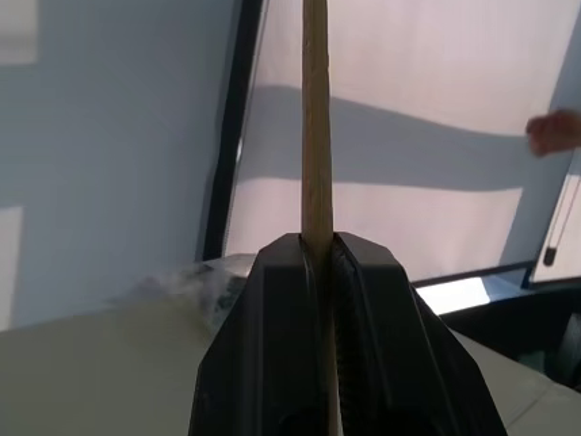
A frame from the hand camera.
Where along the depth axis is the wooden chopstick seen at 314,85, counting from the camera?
Approx. 105 mm.
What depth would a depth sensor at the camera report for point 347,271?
Approx. 80 mm.
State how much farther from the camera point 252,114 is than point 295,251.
Approx. 873 mm.
